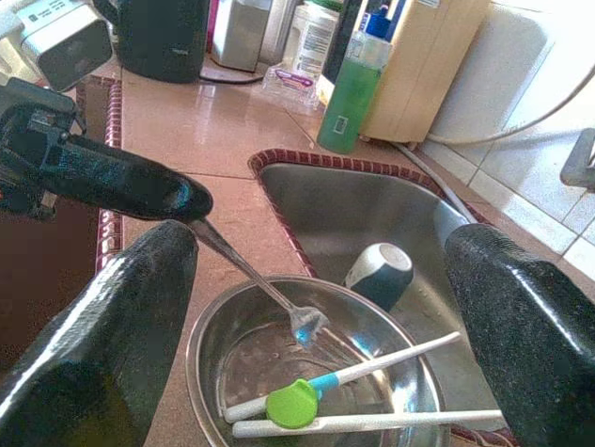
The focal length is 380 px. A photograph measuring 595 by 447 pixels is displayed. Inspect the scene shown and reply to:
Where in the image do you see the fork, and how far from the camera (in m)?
(252, 271), 0.242 m

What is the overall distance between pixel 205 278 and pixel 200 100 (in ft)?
1.39

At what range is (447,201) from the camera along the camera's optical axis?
0.59 m

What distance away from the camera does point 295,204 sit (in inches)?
22.33

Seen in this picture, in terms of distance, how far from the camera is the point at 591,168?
0.44 metres

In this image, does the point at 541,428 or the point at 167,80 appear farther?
the point at 167,80

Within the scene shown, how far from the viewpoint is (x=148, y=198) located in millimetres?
177

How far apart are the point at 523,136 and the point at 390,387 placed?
50.1 cm

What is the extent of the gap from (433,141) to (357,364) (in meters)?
0.58

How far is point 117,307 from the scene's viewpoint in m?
0.06

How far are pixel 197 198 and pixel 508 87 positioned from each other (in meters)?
0.59

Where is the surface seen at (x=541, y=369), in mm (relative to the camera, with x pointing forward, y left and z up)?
(65, -42, -25)

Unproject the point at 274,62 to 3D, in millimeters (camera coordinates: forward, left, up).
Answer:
(986, 60, 423)

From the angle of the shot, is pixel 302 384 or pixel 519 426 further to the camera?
pixel 302 384

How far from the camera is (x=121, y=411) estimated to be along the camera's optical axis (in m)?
0.06

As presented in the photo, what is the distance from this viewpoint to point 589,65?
0.49 m

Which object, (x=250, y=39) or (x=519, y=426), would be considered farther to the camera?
(x=250, y=39)

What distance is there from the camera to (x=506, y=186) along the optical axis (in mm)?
594
